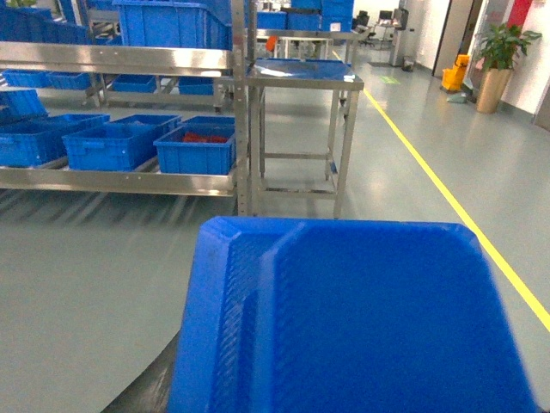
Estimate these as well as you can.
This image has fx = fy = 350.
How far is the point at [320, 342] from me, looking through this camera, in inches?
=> 2.5 in
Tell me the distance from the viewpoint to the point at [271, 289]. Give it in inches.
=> 2.5 in
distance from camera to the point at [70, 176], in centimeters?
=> 164.9 cm
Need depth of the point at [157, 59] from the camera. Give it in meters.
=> 1.366 m
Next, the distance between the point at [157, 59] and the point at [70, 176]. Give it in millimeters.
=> 733 mm
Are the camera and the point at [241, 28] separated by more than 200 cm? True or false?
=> false
